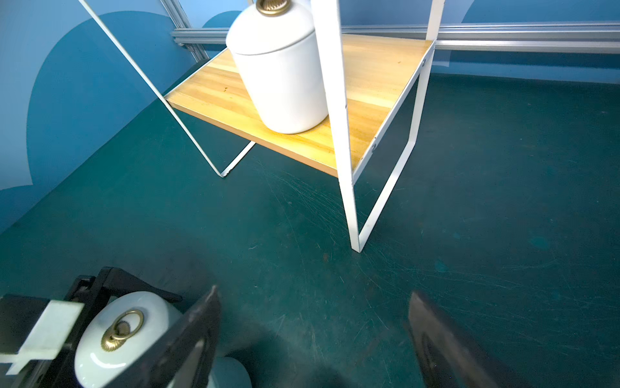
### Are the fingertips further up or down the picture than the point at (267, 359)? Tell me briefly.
In the picture, the fingertips appear further up.

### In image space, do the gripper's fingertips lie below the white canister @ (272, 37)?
Yes.

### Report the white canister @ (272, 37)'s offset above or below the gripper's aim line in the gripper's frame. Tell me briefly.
Just 106 millimeters up.

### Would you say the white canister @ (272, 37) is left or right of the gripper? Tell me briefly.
left

